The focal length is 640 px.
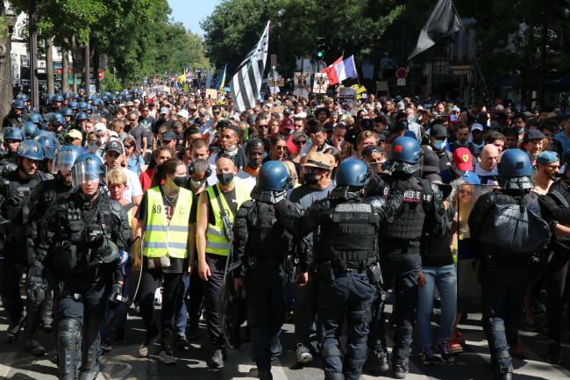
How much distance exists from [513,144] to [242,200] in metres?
5.09

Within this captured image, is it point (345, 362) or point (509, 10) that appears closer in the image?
point (345, 362)

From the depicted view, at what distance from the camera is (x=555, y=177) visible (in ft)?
21.2

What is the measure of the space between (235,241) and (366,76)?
6277 cm

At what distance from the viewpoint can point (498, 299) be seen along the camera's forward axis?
5.26 m

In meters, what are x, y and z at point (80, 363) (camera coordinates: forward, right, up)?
(5.13, -1.63, -1.38)

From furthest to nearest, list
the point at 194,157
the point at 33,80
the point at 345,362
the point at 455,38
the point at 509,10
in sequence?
1. the point at 455,38
2. the point at 509,10
3. the point at 33,80
4. the point at 194,157
5. the point at 345,362

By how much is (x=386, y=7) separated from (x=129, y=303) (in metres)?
34.5

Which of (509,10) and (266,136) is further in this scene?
(509,10)

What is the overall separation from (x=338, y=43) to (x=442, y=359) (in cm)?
5151

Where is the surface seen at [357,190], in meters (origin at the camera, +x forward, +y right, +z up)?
(4.82, 0.54, -0.01)

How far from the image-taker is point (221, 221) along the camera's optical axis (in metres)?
5.61

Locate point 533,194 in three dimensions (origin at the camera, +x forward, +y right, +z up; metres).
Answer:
(5.28, 2.04, -0.04)

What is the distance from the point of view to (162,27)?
67.1 meters

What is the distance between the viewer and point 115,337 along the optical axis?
6328 millimetres

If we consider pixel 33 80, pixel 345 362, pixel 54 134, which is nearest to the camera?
pixel 345 362

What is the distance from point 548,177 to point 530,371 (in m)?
1.84

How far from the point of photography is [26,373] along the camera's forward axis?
213 inches

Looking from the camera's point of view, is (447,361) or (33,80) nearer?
(447,361)

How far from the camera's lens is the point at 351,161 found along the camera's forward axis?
489 centimetres

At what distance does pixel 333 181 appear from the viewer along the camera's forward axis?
7.05 meters

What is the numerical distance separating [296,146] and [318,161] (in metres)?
3.63

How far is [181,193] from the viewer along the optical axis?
5836 millimetres
